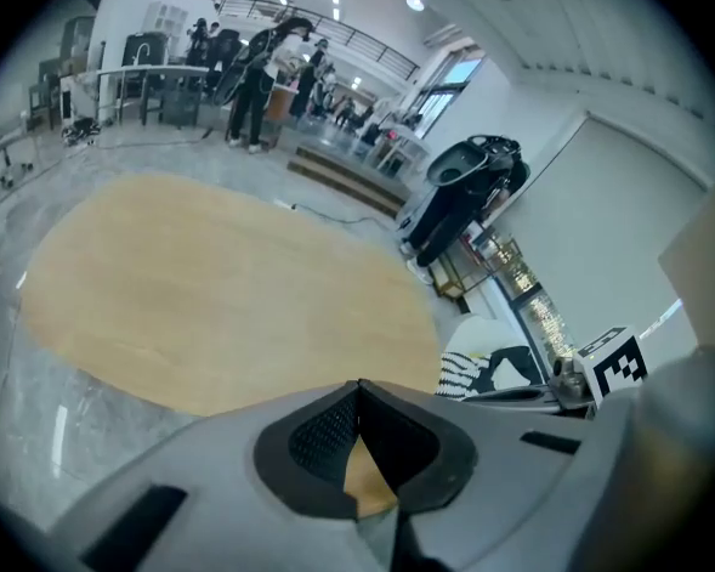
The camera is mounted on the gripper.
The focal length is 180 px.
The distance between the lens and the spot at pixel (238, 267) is 0.30 m.
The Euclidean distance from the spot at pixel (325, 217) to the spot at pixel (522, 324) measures 1.99 m.
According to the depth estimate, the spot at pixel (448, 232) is 1.36 m from the camera.
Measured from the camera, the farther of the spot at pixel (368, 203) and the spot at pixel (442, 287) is the spot at pixel (368, 203).
